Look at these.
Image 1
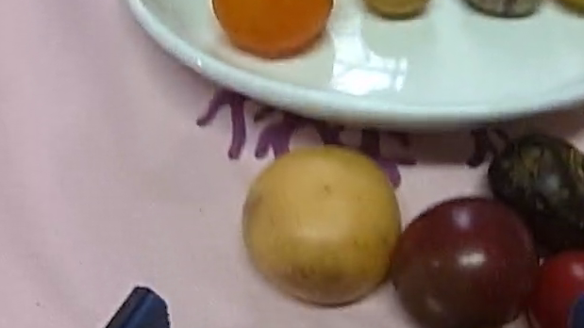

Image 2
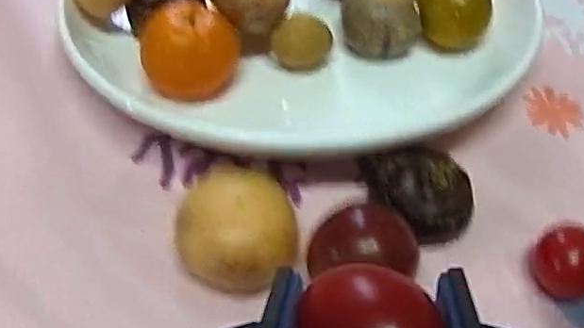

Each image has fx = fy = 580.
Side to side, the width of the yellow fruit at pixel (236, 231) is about 0.045 metres.
